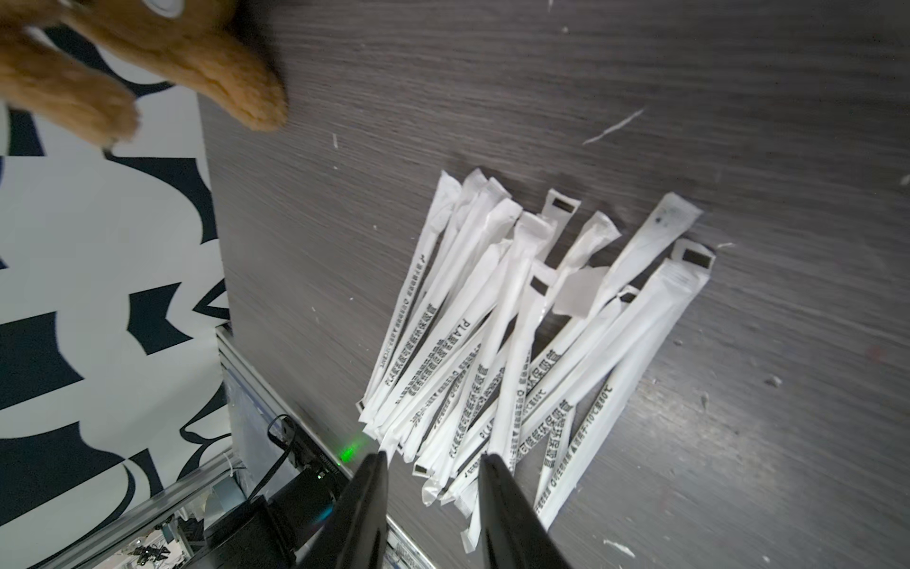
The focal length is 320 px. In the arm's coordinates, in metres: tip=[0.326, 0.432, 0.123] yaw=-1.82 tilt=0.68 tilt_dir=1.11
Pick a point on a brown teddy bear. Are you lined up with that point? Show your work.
Brown teddy bear: at (168, 36)
Spot straight below the gripper: (555, 341)
Error right in the picture ≈ -0.237 m
Error up in the picture ≈ 0.152 m
Picture right, in the arm's axes = (cos(yaw), sin(yaw)) = (cos(-1.82), sin(-1.82)) = (-0.247, -0.969)
Picture up, in the arm's axes = (-sin(yaw), cos(yaw)) = (0.969, -0.247)
Move = error right × picture right + error up × picture up = -0.237 × (-0.247, -0.969) + 0.152 × (0.969, -0.247) = (0.206, 0.192) m
Target = tip + move = (0.326, 0.432) + (0.206, 0.192) = (0.532, 0.624) m
Length of the move = √(0.206² + 0.192²) = 0.282 m
Lined up (within 0.02 m)? 0.282 ≥ 0.02, so no
